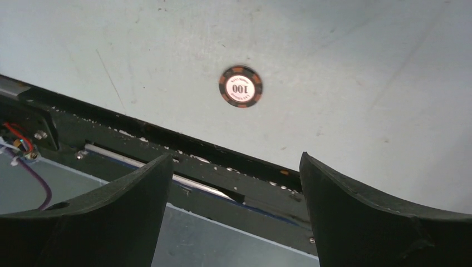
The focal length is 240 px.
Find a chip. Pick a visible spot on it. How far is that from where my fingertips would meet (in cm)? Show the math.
Where the fingertips would meet: at (235, 160), depth ~ 14.9 cm
Chip: at (240, 80), depth ~ 21.1 cm
Ahead = object depth - fingertip depth = 21.1 - 14.9 = 6.2 cm
Right of the fingertips ~ 0.4 cm
Down from the fingertips ~ -6.4 cm
Straight-line distance = sqrt(ahead**2 + right**2 + down**2) = sqrt(6.2**2 + 0.4**2 + (-6.4)**2) = 8.9 cm
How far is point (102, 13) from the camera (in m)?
0.207
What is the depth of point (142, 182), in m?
0.101
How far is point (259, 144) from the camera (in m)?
0.253
